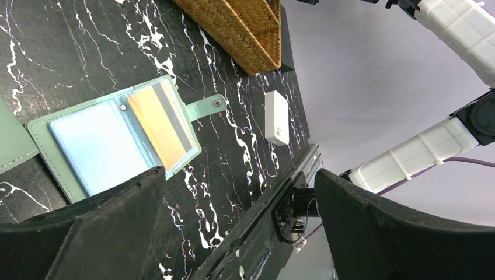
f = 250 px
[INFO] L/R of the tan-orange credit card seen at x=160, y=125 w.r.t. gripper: Left
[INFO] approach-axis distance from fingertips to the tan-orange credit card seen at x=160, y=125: 0.103 m
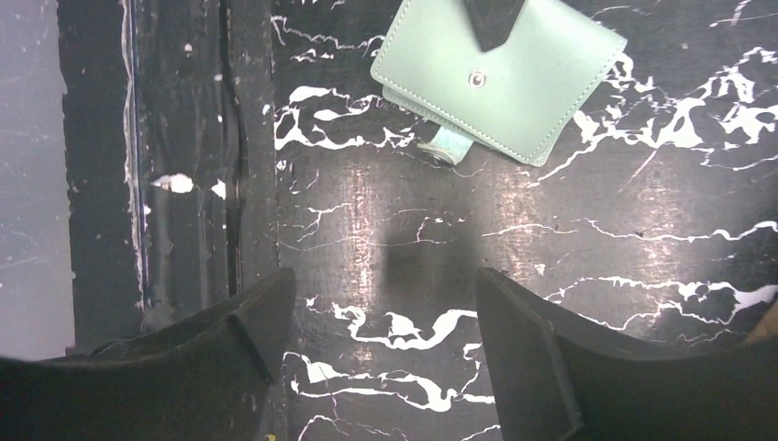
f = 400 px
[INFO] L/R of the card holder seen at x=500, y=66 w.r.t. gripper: Right
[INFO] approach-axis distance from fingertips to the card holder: 0.108 m
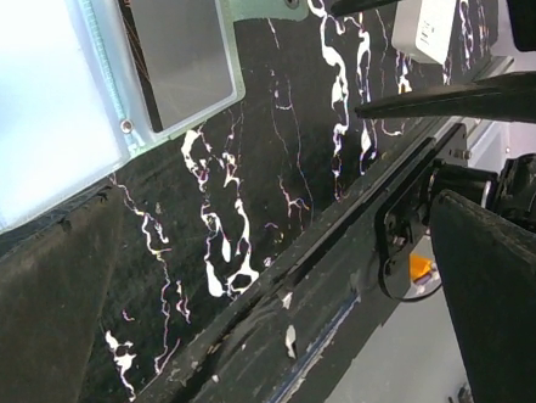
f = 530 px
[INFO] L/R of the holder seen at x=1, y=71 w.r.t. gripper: Left
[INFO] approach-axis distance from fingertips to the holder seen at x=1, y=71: 0.050 m
